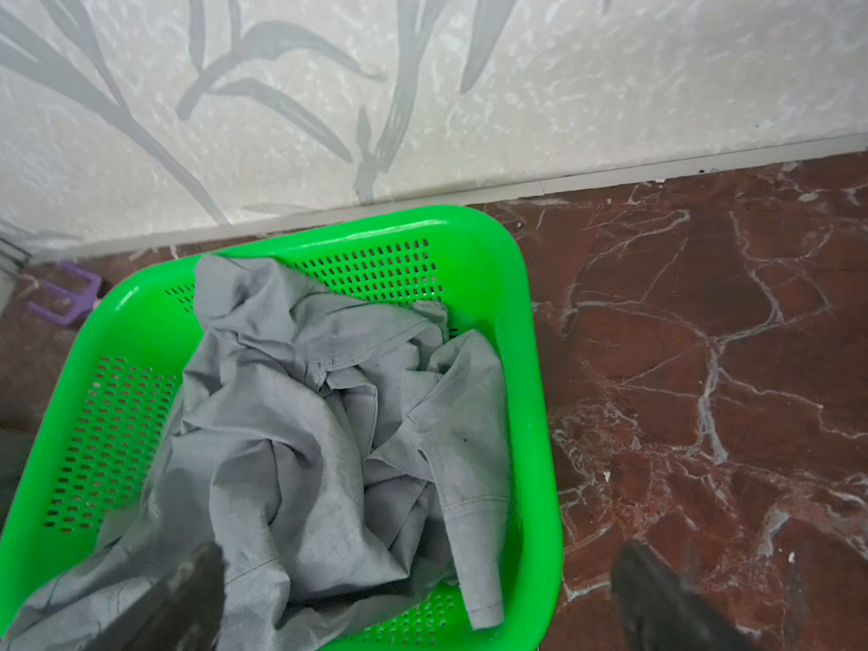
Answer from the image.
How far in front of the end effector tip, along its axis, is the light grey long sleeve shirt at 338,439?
16.8 centimeters.
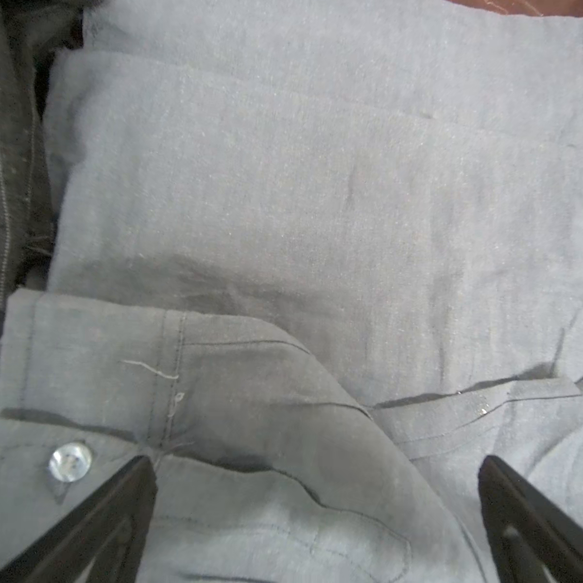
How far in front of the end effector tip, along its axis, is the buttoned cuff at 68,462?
1.0 centimeters.
